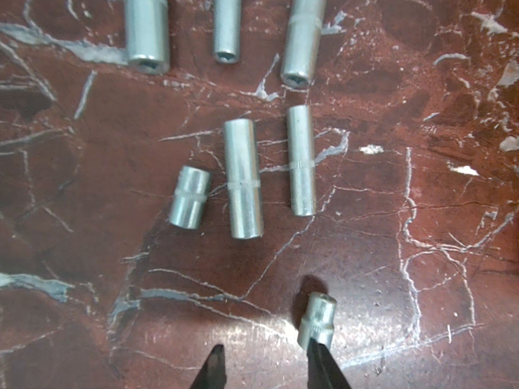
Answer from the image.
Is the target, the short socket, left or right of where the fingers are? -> right
